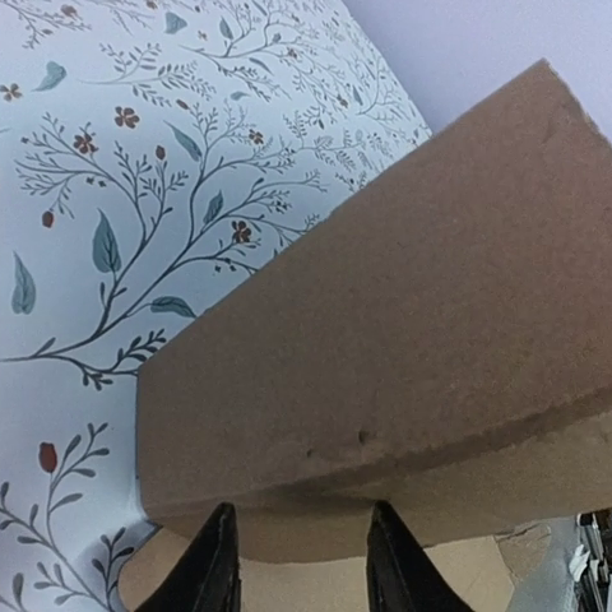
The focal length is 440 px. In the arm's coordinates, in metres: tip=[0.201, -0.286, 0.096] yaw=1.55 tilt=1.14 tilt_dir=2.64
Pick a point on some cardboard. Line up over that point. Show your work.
Cardboard: pixel (478, 351)
Where the gripper would land: (174, 516)
Error right in the picture ≈ -0.009 m (as if seen from straight overhead; perspective puts the point's pixel right of the landing spot)
Error up in the picture ≈ 0.028 m
Picture right, in the arm's axes = (cos(yaw), sin(yaw)) = (cos(1.55), sin(1.55)) = (0.021, 1.000)
Picture up, in the arm's axes = (-sin(yaw), cos(yaw)) = (-1.000, 0.021)
Move = error right · picture right + error up · picture up = -0.009 · (0.021, 1.000) + 0.028 · (-1.000, 0.021) = (-0.028, -0.008) m
New position = tip + move = (0.201, -0.286) + (-0.028, -0.008) = (0.173, -0.294) m
Length of the move = √((-0.028)² + (-0.008)²) = 0.029 m
Lined up before the move (within 0.02 m)? 0.029 ≥ 0.02, so no
